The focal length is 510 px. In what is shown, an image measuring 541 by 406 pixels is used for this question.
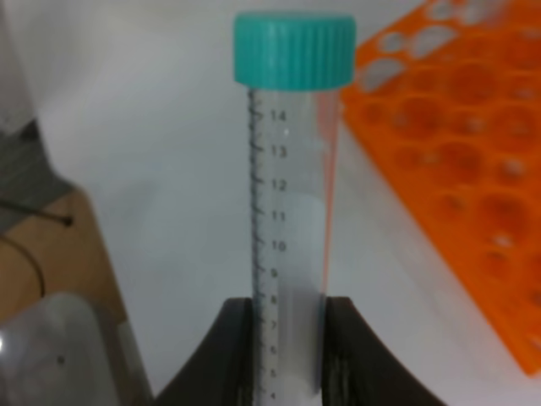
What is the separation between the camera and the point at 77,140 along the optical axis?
0.474 m

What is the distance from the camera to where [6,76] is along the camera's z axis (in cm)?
168.8

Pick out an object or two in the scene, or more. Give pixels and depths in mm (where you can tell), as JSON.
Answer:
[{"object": "rack", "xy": [473, 169], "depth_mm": 299}, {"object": "cable", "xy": [38, 267]}, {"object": "tube", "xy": [287, 204], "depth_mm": 93}]

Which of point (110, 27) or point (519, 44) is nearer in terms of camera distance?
point (519, 44)

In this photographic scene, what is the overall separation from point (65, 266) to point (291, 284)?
161.9cm

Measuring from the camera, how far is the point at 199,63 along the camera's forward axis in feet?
1.499

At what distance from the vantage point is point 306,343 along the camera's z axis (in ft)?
0.341

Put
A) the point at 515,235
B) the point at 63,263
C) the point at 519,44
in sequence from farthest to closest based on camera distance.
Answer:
the point at 63,263, the point at 519,44, the point at 515,235

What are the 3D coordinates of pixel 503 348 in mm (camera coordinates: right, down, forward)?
(41, 26, 93)

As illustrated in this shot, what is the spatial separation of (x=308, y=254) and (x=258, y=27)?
1.63 inches

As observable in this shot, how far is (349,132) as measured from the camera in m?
0.383

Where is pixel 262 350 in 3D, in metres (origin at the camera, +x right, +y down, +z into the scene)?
(-0.002, 0.030, 0.105)

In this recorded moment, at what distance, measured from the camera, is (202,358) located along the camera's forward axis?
0.086 meters

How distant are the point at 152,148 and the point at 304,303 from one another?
363mm

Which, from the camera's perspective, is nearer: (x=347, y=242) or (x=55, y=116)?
(x=347, y=242)

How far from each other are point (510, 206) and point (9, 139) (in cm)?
200.1

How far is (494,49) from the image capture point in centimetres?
32.6

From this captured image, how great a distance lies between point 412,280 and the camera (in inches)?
12.93
